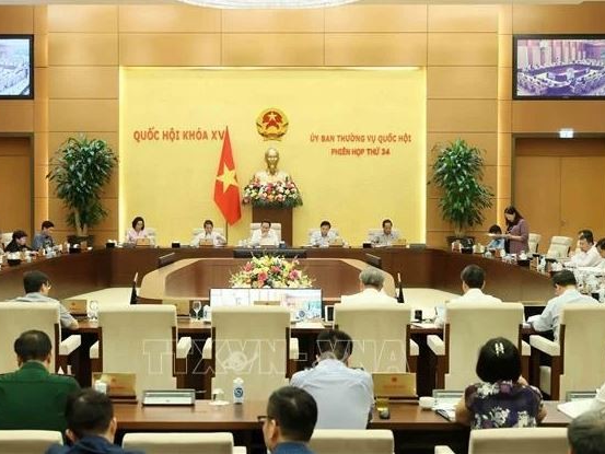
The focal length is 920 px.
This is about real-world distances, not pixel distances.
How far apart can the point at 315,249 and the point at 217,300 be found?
628 centimetres

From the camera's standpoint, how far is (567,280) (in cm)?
625

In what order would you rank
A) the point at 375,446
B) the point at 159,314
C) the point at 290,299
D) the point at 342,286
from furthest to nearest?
the point at 342,286, the point at 290,299, the point at 159,314, the point at 375,446

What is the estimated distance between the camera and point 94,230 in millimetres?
14448

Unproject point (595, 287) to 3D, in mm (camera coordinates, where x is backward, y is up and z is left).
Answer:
(-7564, -490, -2385)

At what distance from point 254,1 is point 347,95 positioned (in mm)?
5959

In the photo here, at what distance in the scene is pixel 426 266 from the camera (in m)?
13.2

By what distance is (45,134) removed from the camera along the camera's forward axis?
14.7m

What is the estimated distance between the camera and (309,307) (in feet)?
21.3

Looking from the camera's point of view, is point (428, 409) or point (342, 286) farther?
point (342, 286)

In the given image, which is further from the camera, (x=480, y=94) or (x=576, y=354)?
(x=480, y=94)

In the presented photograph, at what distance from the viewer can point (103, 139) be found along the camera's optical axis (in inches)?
566

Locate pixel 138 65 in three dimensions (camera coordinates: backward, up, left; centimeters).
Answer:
(-1439, 254, 257)

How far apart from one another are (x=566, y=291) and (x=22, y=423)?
3.97 meters

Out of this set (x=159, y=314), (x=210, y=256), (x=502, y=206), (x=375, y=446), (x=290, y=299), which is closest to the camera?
(x=375, y=446)

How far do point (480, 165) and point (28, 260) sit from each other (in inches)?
285

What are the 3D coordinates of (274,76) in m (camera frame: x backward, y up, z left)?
(-14.61, 2.39, 0.45)

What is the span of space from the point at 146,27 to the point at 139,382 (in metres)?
9.79

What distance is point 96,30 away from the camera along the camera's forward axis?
1434cm

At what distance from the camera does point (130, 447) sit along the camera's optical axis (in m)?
2.85

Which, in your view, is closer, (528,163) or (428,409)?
(428,409)

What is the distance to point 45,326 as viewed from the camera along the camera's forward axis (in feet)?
18.5

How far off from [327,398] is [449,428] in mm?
534
